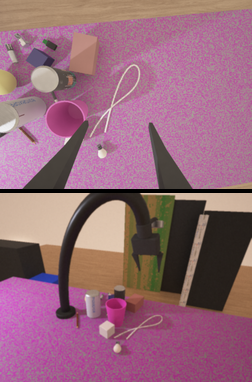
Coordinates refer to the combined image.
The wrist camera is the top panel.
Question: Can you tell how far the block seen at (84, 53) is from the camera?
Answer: About 33.6 cm.

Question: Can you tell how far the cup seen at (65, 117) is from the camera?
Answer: About 37.1 cm.

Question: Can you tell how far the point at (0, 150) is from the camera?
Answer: About 39.1 cm.

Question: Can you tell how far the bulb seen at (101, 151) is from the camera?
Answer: About 39.6 cm.

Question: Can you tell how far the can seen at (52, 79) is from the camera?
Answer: About 25.7 cm.

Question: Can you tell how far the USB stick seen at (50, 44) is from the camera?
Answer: About 36.6 cm.

